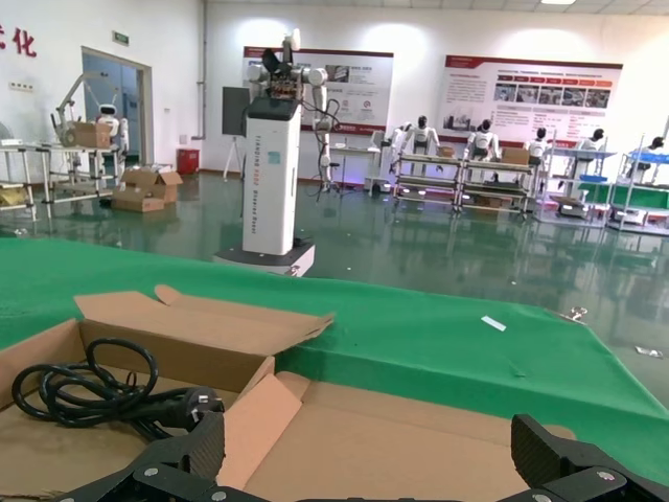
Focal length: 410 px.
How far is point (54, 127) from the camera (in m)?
4.774
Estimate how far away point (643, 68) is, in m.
5.474
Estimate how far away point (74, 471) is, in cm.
33.4
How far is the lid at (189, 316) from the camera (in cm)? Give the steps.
Real span ≈ 31.9 cm
Edges: (78, 296), (309, 338)
Apparent span = √((309 − 78)² + (338 − 296)²) = 235 px
Distance = focal length × real span ÷ apparent span = 410 × 31.9 ÷ 235 = 55.7 cm
